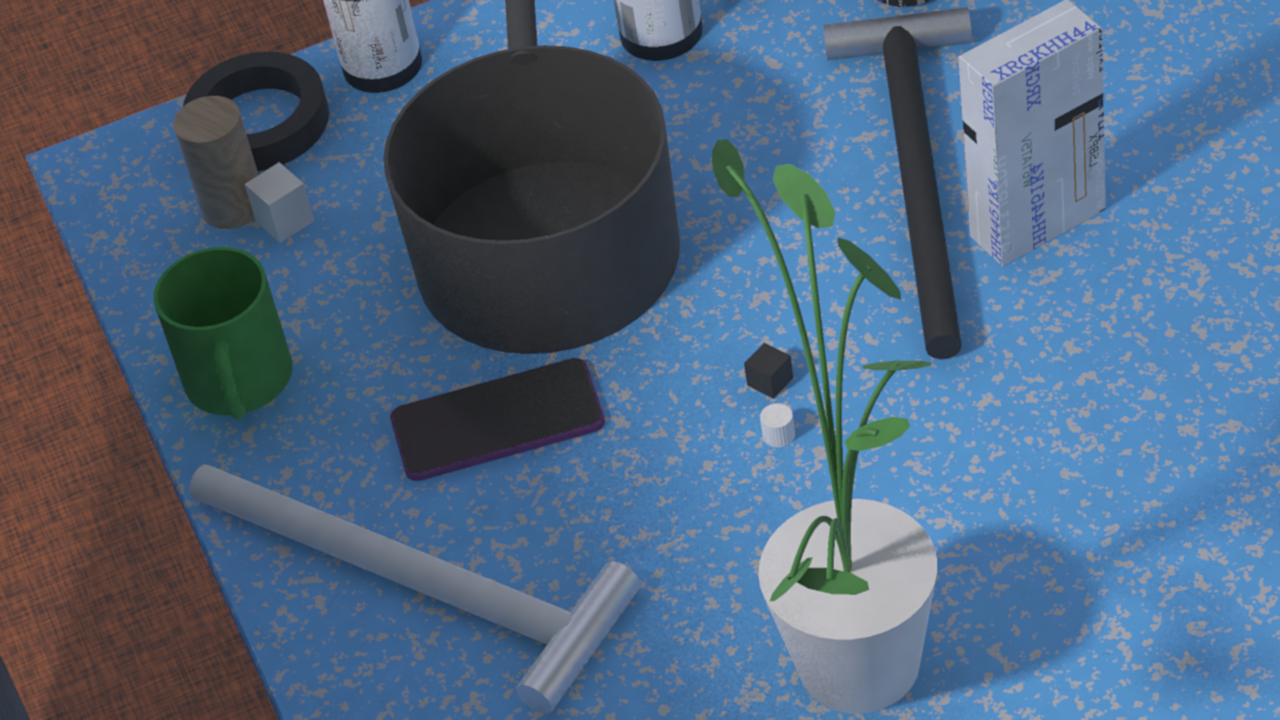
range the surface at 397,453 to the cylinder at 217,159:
0.9 feet
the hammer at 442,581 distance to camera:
6.6 feet
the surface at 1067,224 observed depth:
7.2 feet
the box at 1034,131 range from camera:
6.9 feet
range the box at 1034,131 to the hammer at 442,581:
1.7 feet
